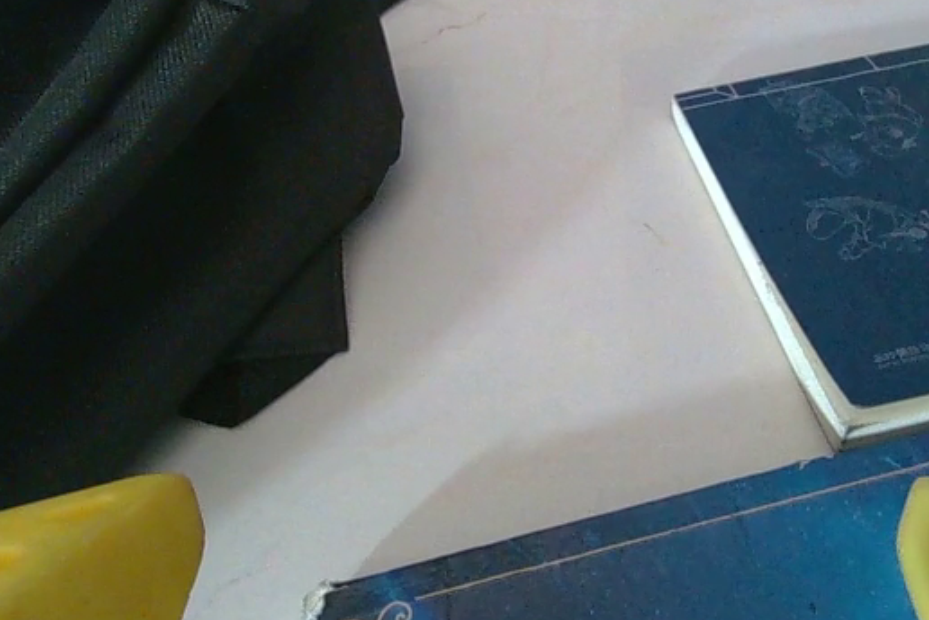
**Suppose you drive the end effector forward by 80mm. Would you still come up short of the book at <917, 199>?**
Yep

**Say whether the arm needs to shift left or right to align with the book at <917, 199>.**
Right

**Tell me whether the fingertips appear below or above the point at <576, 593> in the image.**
Above

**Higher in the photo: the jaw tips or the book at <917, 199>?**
The book at <917, 199>

